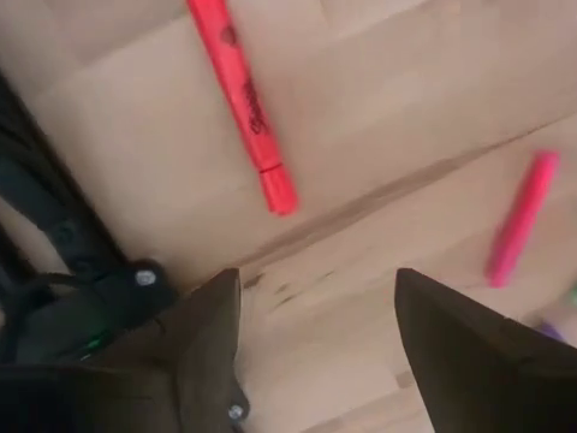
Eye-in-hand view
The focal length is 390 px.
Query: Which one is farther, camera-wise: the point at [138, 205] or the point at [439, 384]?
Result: The point at [138, 205]
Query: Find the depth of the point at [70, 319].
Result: Approx. 217 millimetres
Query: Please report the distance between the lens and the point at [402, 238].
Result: Approx. 246 millimetres
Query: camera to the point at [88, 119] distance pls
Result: Approx. 210 millimetres
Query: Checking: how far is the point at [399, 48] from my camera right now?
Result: Approx. 211 millimetres
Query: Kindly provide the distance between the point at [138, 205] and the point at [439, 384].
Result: Approx. 192 millimetres
